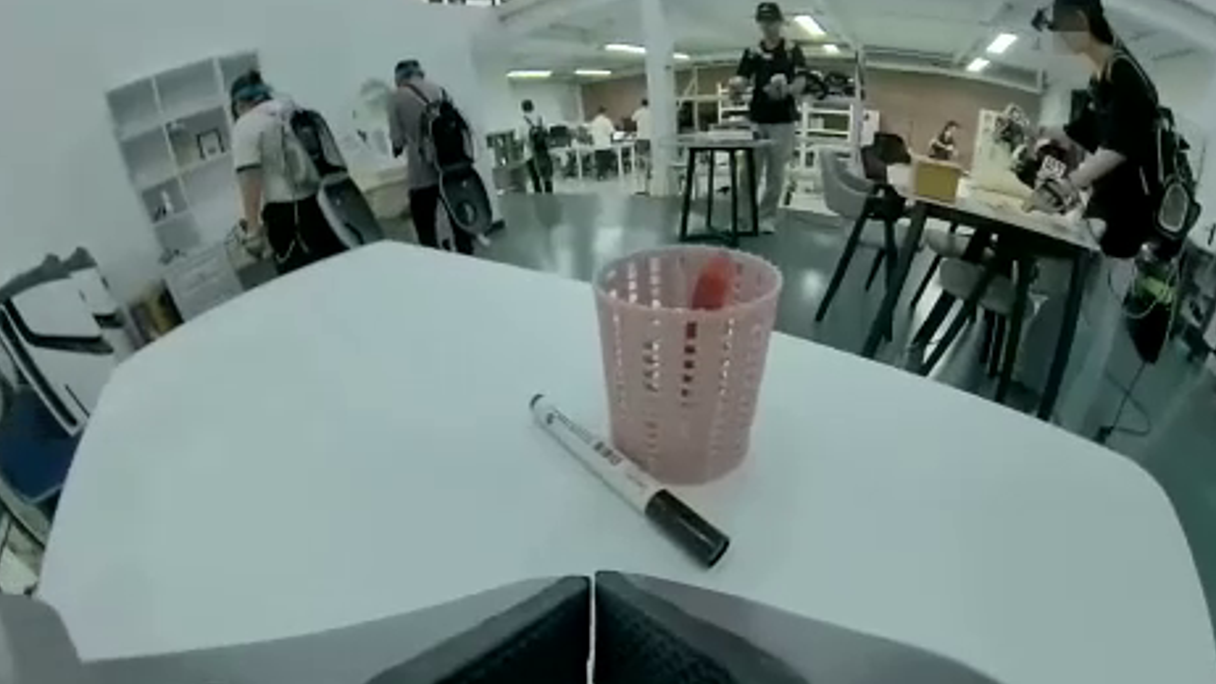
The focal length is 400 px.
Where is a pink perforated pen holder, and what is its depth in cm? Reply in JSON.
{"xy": [685, 359], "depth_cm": 16.3}
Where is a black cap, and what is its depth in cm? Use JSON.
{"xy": [685, 530], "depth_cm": 16.8}
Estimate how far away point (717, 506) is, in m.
0.190
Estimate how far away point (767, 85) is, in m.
2.533
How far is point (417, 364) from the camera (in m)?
0.331
